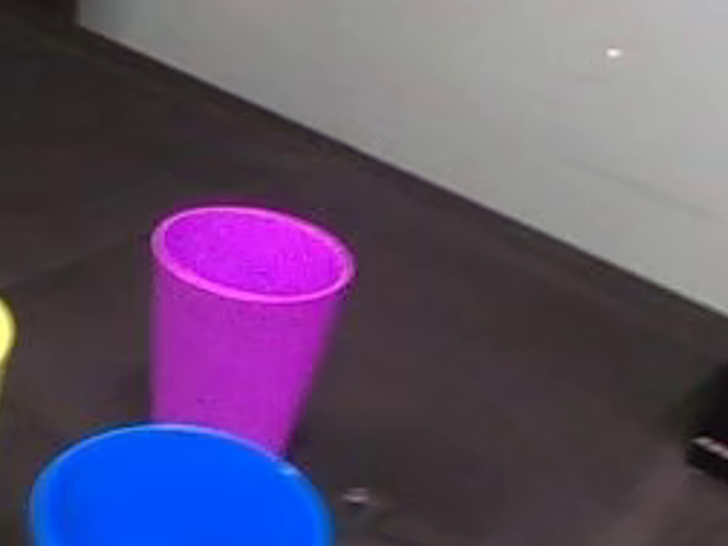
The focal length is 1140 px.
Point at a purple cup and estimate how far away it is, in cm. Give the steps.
Location: (212, 356)
Edges: (153, 299), (324, 345)
Apparent size = √((324 - 153)² + (345 - 299)²) = 177 px
Actual size ≈ 5.5 cm
Distance from the camera = focal length × actual size / apparent size = 1140 × 5.5 / 177 = 35.4 cm
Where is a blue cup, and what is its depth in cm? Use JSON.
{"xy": [192, 530], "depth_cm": 28.6}
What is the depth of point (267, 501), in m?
0.27
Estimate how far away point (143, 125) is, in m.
0.66
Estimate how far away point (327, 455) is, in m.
0.41
